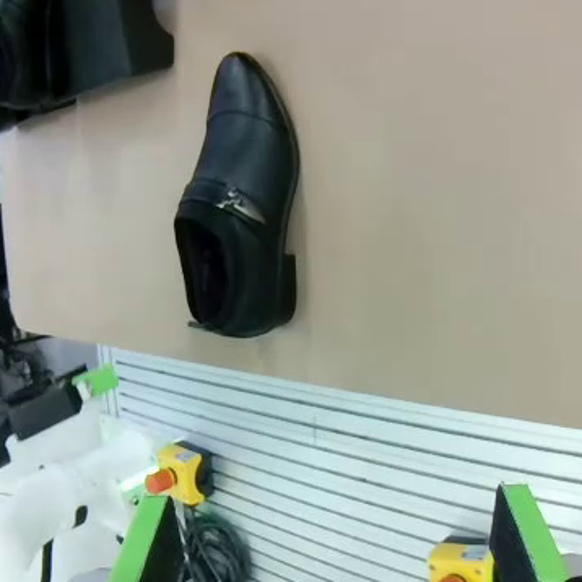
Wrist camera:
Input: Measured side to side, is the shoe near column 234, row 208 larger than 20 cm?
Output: No.
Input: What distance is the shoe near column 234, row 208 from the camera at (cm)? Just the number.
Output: 49.6
